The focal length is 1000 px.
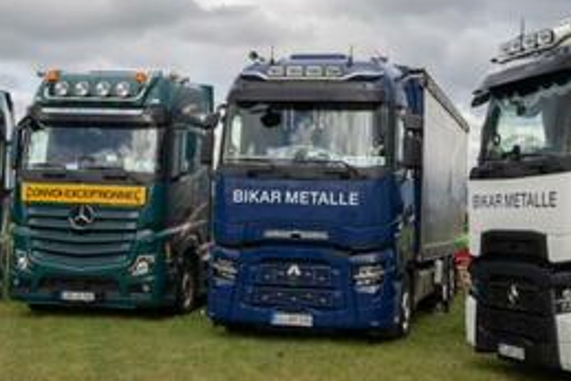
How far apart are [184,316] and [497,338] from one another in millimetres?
6448

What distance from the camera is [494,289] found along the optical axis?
9.36 meters

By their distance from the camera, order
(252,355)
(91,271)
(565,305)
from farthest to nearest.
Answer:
(91,271)
(252,355)
(565,305)

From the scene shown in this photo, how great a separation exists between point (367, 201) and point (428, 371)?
2160mm

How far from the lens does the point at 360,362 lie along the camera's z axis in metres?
10.6

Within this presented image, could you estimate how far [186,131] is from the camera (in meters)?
15.2

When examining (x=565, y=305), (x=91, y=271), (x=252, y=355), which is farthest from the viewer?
(x=91, y=271)

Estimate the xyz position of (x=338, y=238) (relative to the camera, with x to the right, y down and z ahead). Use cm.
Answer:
(61, 55, 1141)

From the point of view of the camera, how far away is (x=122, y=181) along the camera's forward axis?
13.7 m

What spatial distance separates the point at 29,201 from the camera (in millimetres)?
13913

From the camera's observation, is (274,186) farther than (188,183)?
No

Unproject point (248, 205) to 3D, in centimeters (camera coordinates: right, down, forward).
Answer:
(-43, 18, 1165)

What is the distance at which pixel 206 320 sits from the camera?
14.1m

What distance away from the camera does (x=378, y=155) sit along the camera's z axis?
11.5m

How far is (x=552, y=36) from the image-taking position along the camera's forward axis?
29.8 ft

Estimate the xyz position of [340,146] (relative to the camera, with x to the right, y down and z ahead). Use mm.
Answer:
(648, -515, 11645)

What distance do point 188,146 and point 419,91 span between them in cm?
383

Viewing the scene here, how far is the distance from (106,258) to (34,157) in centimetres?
179

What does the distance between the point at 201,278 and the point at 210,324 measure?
2.74 meters

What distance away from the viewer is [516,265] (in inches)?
355

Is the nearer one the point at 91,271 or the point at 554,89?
the point at 554,89

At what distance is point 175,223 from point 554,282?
722 centimetres
